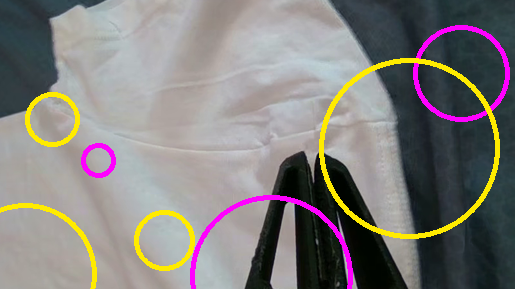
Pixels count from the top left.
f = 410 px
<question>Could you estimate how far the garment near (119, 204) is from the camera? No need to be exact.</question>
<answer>265 mm</answer>
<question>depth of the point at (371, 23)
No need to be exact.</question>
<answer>212 mm</answer>
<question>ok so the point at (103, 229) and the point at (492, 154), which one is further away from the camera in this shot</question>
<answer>the point at (103, 229)</answer>
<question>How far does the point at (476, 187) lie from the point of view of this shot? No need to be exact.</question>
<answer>181 mm</answer>
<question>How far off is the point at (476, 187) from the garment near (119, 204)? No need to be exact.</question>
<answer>205 mm</answer>
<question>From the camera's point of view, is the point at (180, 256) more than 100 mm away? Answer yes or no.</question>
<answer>yes</answer>
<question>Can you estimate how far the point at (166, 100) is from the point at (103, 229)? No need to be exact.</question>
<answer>100 mm</answer>
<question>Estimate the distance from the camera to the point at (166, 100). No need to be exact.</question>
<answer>270 mm</answer>
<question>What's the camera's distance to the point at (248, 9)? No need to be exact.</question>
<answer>252 mm</answer>
